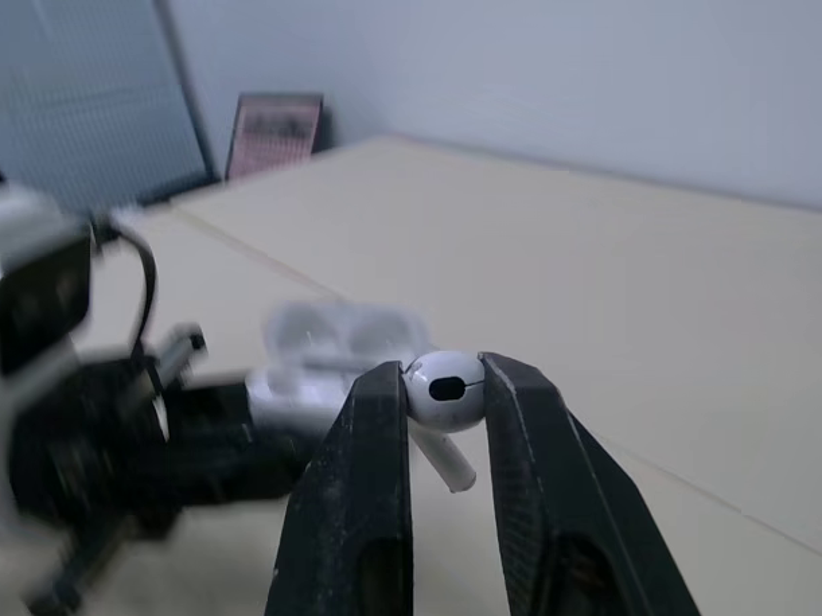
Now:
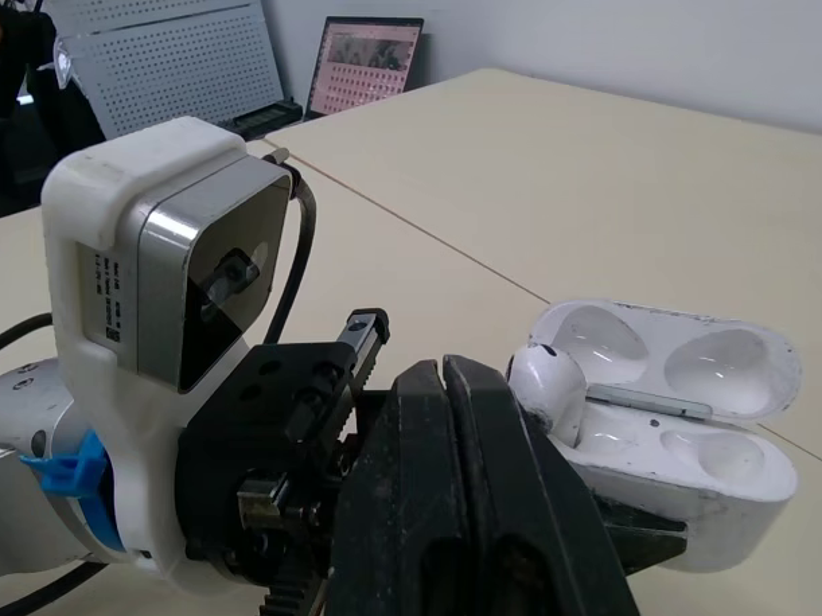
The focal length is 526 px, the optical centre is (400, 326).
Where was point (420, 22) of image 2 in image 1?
[321, 96]
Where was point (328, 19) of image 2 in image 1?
[241, 96]
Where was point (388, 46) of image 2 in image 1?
[294, 117]
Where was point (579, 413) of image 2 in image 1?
moved
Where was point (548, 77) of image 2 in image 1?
[433, 139]
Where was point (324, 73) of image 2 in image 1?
[240, 142]
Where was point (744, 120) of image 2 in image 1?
[590, 169]
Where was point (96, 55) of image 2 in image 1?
[14, 135]
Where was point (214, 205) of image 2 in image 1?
[23, 241]
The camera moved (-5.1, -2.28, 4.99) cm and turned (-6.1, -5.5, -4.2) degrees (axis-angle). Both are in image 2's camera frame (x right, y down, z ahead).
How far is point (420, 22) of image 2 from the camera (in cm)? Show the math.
In image 1: (321, 96)
Lens distortion: small
With the camera's turn undone = (321, 96) rotated by (6.1, 5.5, 4.2) degrees = (389, 24)
Disparity in x = 389 - 420 = -31 px
Pixels from centre = 389 - 400 = -11 px
Depth = (focal length * move right - pixels from centre * move ahead) / disparity = (526 * (-5.1) - (-11) * 4.99) / (-31) = (-2682.6 - (-54.89)) / (-31) = -2627.71 / (-31) = 84.8 cm
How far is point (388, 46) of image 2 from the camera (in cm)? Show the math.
In image 1: (294, 117)
Lens distortion: small
With the camera's turn undone = (294, 117) rotated by (6.1, 5.5, 4.2) degrees = (360, 47)
Disparity in x = 360 - 388 = -28 px
Pixels from centre = 360 - 400 = -40 px
Depth = (focal length * move right - pixels from centre * move ahead) / disparity = (526 * (-5.1) - (-40) * 4.99) / (-28) = (-2682.6 - (-199.6)) / (-28) = -2483 / (-28) = 88.7 cm
